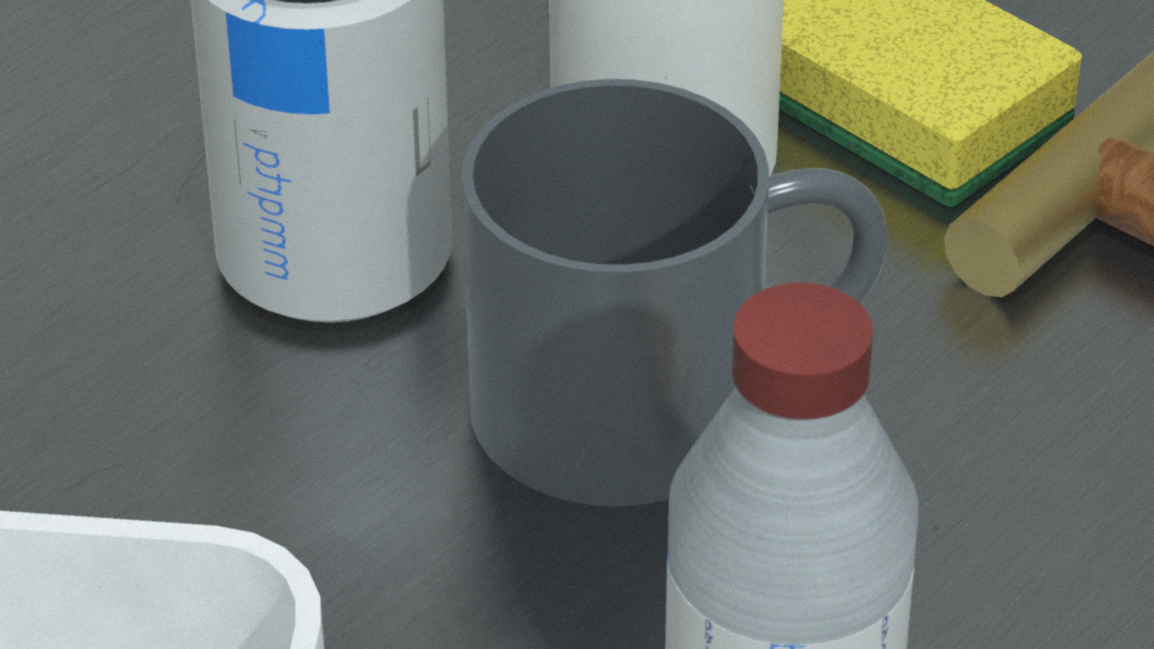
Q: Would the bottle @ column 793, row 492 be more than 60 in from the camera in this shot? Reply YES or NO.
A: NO.
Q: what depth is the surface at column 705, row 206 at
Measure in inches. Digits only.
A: 36.9
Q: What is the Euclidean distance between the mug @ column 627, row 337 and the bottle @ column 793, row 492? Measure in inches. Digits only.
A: 6.4
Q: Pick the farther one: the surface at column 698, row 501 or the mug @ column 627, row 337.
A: mug @ column 627, row 337
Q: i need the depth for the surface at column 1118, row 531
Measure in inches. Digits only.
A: 35.8
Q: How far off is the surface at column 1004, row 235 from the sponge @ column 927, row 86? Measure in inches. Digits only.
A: 2.7
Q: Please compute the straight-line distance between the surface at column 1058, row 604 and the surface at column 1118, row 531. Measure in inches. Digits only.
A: 1.3
